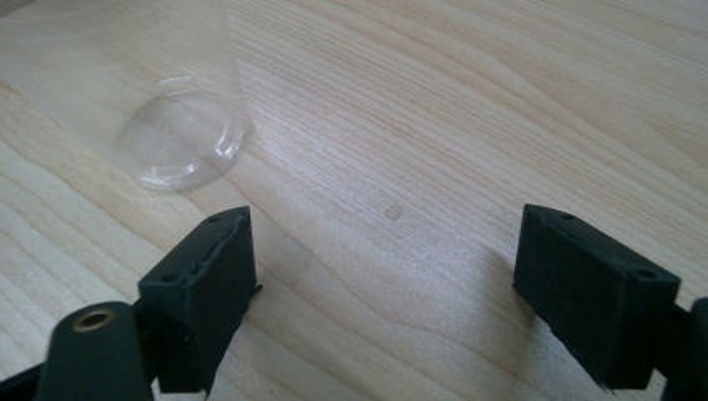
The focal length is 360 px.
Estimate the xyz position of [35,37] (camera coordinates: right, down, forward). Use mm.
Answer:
(-136, -71, 155)

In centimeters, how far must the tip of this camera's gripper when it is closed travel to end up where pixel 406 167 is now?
2.3

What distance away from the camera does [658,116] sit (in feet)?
0.436

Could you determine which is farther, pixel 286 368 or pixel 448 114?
pixel 448 114

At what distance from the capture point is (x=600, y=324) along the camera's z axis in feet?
0.211

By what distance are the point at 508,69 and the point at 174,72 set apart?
13.3 cm

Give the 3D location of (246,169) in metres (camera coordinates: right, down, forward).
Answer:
(-0.035, -0.011, 0.120)

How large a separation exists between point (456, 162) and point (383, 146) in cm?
2.5

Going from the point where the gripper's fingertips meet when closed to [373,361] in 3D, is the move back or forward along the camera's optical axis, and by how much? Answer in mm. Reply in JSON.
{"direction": "back", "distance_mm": 21}

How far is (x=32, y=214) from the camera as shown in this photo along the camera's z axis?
112 millimetres

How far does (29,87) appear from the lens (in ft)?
0.460

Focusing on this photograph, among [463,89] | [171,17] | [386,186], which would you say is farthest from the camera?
[171,17]

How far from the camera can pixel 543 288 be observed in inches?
3.13

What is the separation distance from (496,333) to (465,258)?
22 millimetres

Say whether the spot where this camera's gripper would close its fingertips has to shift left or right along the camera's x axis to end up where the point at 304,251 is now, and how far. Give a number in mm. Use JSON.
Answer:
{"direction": "left", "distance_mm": 23}

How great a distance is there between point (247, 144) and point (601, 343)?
0.364 feet

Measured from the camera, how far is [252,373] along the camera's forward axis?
0.090 m

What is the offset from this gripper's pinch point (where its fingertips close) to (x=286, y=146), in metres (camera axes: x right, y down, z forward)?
(-0.032, -0.027, 0.013)

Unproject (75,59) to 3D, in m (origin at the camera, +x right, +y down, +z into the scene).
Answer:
(-0.114, -0.059, 0.148)

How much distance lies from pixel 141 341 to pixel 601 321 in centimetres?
7.8

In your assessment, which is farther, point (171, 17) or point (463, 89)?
point (171, 17)

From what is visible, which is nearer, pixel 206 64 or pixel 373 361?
pixel 373 361

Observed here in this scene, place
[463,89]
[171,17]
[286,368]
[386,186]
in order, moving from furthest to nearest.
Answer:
[171,17] → [463,89] → [386,186] → [286,368]

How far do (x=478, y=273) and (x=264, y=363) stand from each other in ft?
0.206

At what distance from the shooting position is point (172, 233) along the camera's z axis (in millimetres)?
109

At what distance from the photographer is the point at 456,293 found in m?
0.100

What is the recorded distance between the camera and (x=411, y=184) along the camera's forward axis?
0.386 feet
